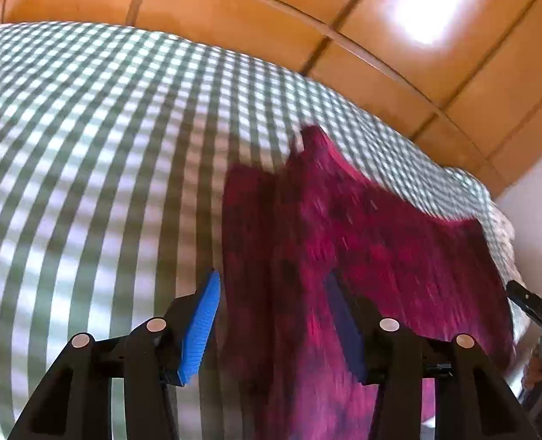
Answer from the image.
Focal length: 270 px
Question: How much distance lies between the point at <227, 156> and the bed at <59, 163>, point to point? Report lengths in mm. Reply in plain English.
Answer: The distance is about 168 millimetres.

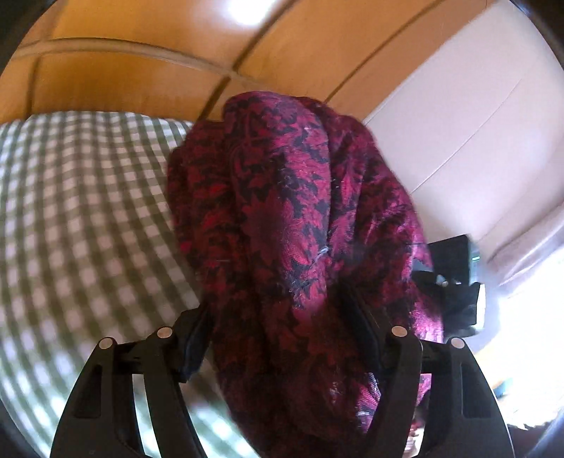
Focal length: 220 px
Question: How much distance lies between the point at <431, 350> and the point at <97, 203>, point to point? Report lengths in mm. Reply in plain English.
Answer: The distance is about 289 millimetres.

